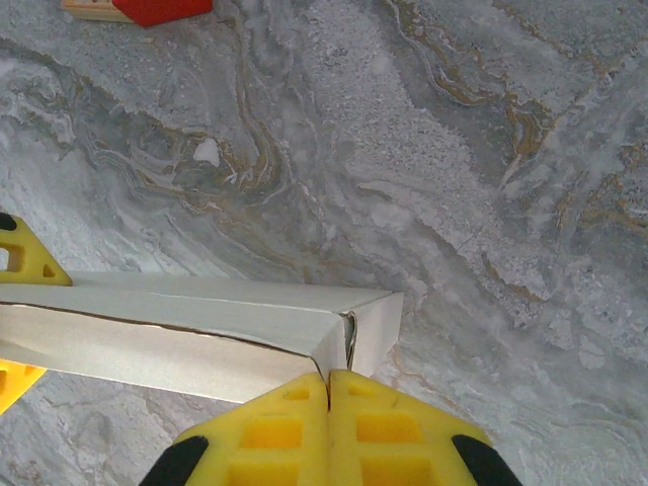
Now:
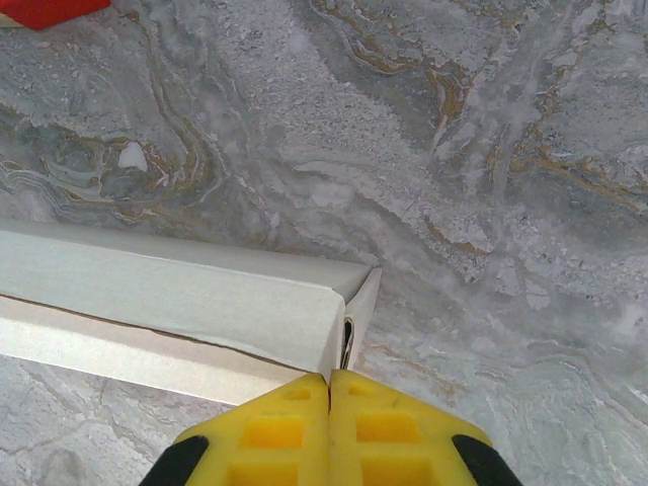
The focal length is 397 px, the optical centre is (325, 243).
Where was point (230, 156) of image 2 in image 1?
[298, 164]
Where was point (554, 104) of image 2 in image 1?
[640, 158]
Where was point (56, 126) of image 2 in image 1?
[145, 114]
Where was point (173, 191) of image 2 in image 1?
[239, 190]
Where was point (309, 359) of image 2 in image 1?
moved
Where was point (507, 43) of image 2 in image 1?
[598, 89]
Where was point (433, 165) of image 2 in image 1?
[499, 202]
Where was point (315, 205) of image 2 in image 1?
[373, 223]
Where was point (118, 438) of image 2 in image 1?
[150, 414]
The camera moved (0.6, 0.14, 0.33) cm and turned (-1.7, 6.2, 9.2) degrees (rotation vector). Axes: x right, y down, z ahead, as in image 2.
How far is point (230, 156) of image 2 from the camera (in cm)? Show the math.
Match in image 1: (298, 164)
Lens distortion: small
Without the rotation = (298, 164) rotated by (1.7, -6.2, -9.2) degrees = (241, 159)
Disparity in x = 241 - 230 = 11 px
Pixels from centre = 241 - 325 = -84 px
Depth = (focal length * move right - pixels from centre * move ahead) / disparity = (397 * 0.6 - (-84) * 0.33) / 11 = (238.2 - (-27.72)) / 11 = 265.92 / 11 = 24.2 cm
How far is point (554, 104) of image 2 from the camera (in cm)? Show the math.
Match in image 1: (640, 158)
Lens distortion: small
Without the rotation = (640, 158) rotated by (1.7, -6.2, -9.2) degrees = (561, 109)
Disparity in x = 561 - 554 = 7 px, too small to triangulate
Estimated depth ~ 20.8 cm
